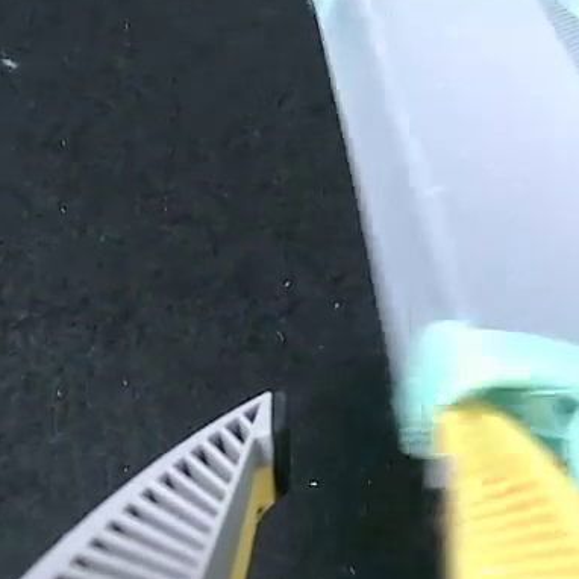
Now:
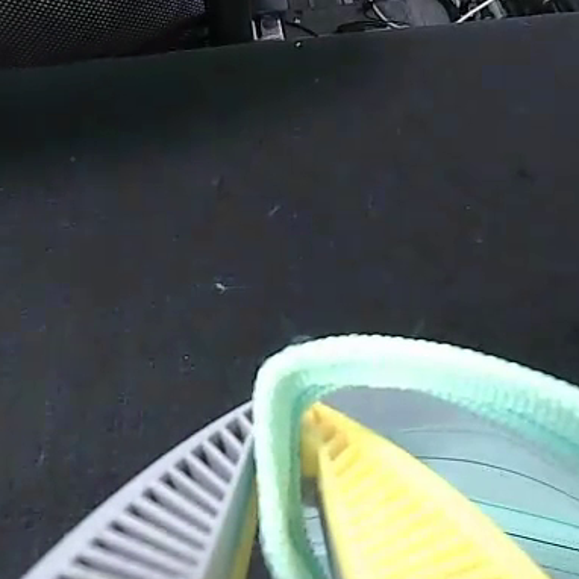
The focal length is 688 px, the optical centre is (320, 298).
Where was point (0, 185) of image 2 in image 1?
out of view
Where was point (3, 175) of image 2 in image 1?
out of view
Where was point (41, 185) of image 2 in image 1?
out of view
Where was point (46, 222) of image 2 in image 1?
out of view
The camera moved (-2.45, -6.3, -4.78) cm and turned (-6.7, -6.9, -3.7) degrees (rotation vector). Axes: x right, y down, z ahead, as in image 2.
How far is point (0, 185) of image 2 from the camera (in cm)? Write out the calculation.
In image 1: out of view, so can't triangulate
Depth by eye ≈ 30.2 cm
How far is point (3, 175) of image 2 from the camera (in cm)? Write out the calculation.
In image 1: out of view, so can't triangulate
Depth by eye ≈ 30.4 cm
